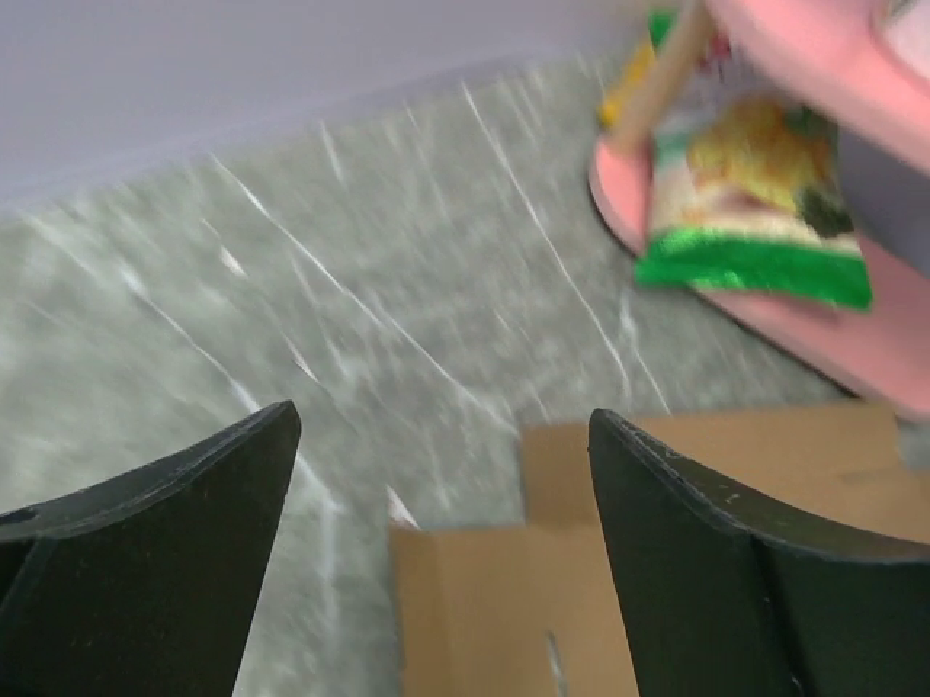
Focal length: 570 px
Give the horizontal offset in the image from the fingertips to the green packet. 0.207 metres right.
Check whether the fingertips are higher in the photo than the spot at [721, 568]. Yes.
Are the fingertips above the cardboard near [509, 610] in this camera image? Yes.
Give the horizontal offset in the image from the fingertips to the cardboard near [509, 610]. 0.032 metres right.
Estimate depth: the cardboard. 0.321 metres.
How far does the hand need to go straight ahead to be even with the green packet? 0.257 metres.
